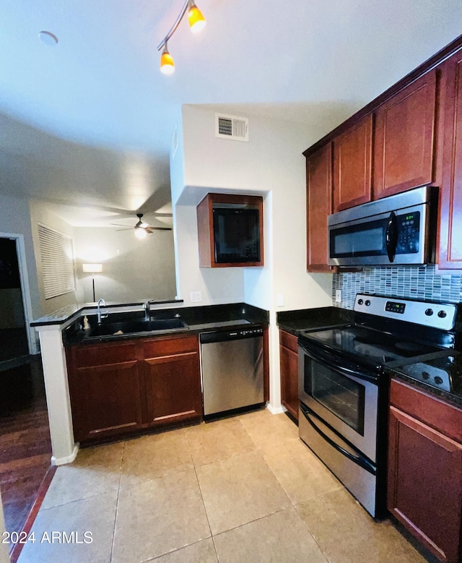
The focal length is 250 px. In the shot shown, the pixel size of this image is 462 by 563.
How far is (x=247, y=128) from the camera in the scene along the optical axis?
2.07 meters

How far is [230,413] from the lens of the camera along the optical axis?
7.80ft

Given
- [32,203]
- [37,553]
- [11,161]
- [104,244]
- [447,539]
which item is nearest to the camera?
[447,539]

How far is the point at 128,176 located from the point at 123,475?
3.31 metres

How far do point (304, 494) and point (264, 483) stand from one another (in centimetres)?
26

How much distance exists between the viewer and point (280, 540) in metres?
1.32

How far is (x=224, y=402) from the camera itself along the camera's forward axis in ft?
7.59

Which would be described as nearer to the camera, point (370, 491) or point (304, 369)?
point (370, 491)

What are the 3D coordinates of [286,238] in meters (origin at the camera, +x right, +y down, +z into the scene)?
(0.53, -0.40, 2.31)

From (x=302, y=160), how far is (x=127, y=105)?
154 centimetres

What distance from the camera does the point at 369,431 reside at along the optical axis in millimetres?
1361

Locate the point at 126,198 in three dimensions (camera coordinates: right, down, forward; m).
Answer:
(-1.85, -1.47, 4.36)

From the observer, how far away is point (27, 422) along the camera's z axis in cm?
244

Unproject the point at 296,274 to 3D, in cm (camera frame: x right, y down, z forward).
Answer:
(63, -6, 238)

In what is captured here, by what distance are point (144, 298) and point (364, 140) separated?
629 centimetres

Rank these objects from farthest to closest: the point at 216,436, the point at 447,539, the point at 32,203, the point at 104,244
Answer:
the point at 104,244
the point at 32,203
the point at 216,436
the point at 447,539

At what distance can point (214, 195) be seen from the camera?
2152mm

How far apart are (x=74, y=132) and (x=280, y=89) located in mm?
1843

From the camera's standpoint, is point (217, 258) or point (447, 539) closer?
point (447, 539)

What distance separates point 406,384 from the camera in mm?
1203

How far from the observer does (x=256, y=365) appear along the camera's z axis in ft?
7.80

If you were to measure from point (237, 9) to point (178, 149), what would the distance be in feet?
3.45

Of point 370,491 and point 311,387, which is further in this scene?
point 311,387
